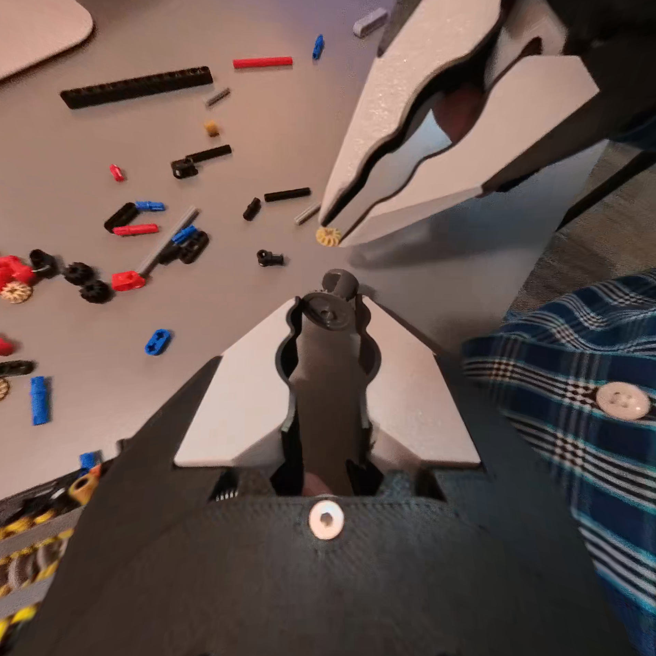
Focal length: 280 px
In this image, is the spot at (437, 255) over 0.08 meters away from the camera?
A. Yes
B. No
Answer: A
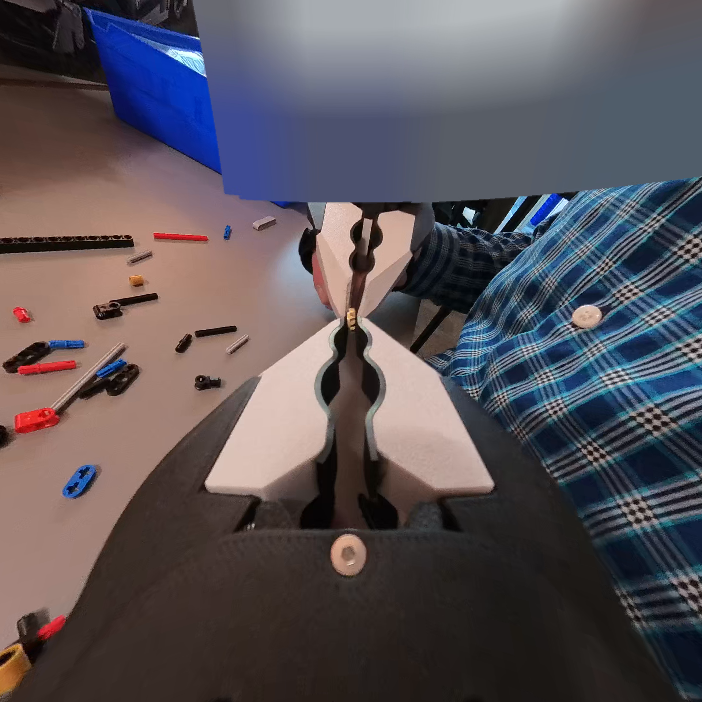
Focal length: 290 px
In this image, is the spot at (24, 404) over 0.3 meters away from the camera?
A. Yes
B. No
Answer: B
